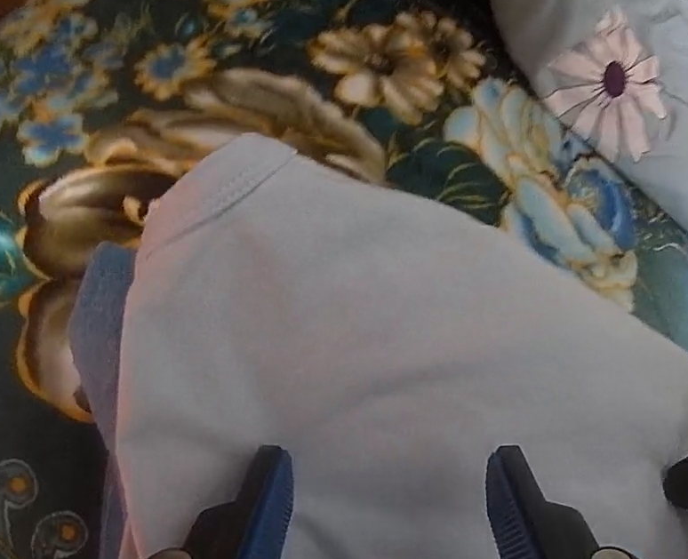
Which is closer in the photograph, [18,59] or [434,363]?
[434,363]

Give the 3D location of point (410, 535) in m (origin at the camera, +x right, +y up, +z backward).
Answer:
(0.016, -0.065, -0.128)

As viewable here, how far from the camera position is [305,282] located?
0.428 ft

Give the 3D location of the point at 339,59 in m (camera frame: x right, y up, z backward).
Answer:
(-0.005, 0.140, -0.328)

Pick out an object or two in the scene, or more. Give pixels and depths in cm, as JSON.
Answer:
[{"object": "teal blanket", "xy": [388, 67], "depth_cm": 34.5}]

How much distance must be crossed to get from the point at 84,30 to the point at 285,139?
0.135 m

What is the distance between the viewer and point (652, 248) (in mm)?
426

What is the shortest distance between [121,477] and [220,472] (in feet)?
0.072

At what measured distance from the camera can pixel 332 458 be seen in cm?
12.7

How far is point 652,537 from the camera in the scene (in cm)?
16.2

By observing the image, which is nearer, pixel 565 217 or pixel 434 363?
pixel 434 363

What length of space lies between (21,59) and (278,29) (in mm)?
157

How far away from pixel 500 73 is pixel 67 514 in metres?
0.411

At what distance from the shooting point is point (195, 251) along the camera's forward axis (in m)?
0.123

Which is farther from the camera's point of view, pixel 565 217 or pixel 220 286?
pixel 565 217

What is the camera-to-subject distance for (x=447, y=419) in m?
0.140

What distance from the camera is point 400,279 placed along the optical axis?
141 millimetres

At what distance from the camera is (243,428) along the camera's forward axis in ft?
0.386
